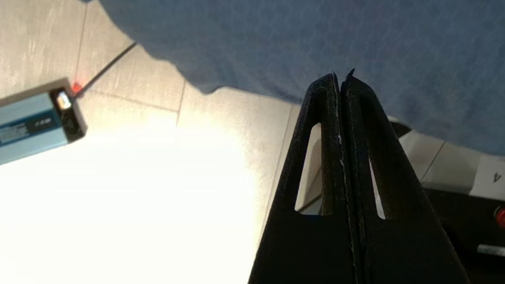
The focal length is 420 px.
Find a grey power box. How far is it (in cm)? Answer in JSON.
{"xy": [33, 125], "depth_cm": 73.0}
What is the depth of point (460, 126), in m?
0.25
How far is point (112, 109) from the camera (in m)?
0.73
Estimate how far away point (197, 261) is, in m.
0.81
